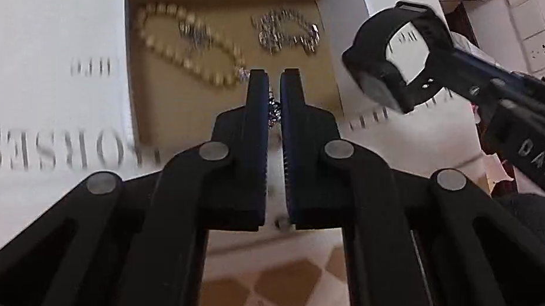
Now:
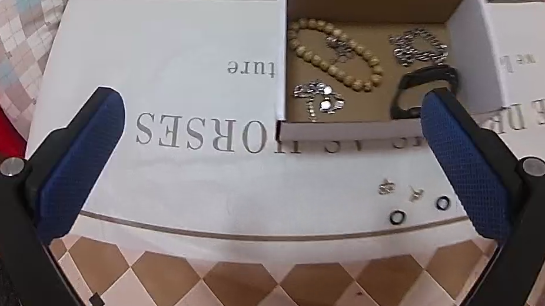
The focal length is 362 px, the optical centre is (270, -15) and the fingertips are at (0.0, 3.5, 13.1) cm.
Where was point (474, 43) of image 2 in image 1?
[348, 23]
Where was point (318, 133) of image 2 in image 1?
[179, 138]
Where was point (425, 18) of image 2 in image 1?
out of view
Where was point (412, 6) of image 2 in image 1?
out of view
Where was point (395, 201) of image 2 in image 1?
[277, 205]
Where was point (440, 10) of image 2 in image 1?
out of view
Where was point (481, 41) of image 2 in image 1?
[357, 21]
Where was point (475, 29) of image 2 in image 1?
[350, 8]
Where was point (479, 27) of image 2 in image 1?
[354, 5]
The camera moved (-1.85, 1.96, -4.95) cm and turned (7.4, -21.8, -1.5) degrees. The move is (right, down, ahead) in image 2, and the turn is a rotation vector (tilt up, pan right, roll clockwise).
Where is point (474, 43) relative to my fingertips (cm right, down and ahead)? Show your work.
In image 1: (348, 23)
Lens distortion: too large to triangulate
Depth ≈ 28.4 cm
Right of the camera ≈ 18.2 cm
Down from the camera ≈ 5.2 cm
From the fingertips = (right, down, depth) - fingertips = (18.2, 5.2, 28.4) - (0.0, 3.5, 13.1) = (18.2, 1.7, 15.3) cm
Between the fingers? no
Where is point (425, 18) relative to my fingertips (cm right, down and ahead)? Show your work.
In image 1: out of view, so can't triangulate
Depth ≈ 33.6 cm
Right of the camera ≈ 15.4 cm
Down from the camera ≈ 3.3 cm
From the fingertips = (right, down, depth) - fingertips = (15.4, 3.3, 33.6) - (0.0, 3.5, 13.1) = (15.4, -0.2, 20.5) cm
Between the fingers? no
